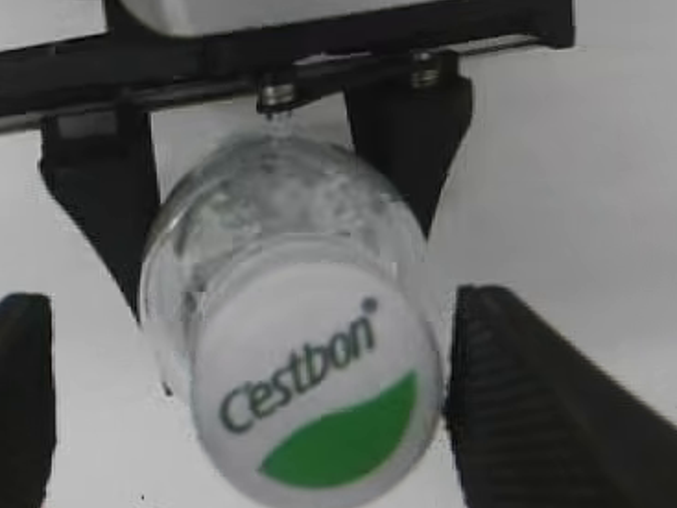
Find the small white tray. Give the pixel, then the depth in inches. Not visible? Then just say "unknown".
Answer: unknown
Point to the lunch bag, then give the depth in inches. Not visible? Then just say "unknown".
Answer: unknown
Can you tell how much farther the camera is from the white cap at pixel (318, 398) than from the spot at pixel (615, 438)? Not visible? Then just say "unknown".
Answer: Something like 0.9 in.
